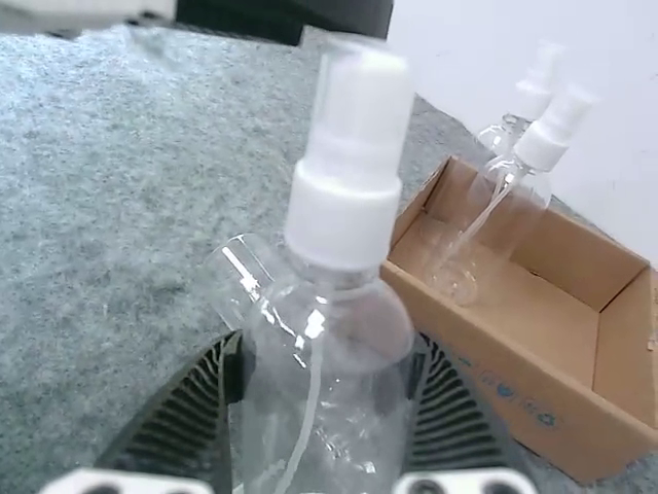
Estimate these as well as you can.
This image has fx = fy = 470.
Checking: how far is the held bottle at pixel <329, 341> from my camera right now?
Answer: 0.100 metres.
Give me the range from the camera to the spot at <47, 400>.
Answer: 0.189 metres.
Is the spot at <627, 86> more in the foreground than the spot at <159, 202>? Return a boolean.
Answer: False
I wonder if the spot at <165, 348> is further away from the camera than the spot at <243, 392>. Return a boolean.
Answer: True
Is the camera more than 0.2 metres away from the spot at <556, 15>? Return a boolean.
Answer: True
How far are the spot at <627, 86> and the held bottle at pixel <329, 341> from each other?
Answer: 0.430 metres.
